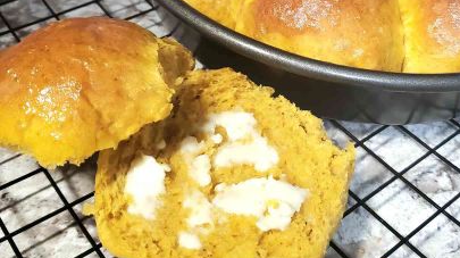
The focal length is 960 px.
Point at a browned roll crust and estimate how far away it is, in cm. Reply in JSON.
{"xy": [331, 8], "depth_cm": 35.6}
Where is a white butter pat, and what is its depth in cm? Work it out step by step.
Position in the image: (261, 201)
Edge pixels: (214, 197), (301, 205)
Size in pixels = √((301 − 214)² + (205 − 197)²) = 87 px
Physical size ≈ 2.9 cm
Depth = focal length × physical size ÷ size in pixels = 960 × 2.9 ÷ 87 = 32.0 cm
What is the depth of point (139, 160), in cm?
32.1
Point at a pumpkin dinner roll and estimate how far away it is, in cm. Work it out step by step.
Position in the image: (223, 191)
Edge pixels: (98, 223), (352, 159)
Size in pixels = √((352 − 98)² + (223 − 159)²) = 262 px
Physical size ≈ 8.7 cm
Depth = focal length × physical size ÷ size in pixels = 960 × 8.7 ÷ 262 = 31.9 cm
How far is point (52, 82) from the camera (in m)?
0.30
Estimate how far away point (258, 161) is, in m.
0.33
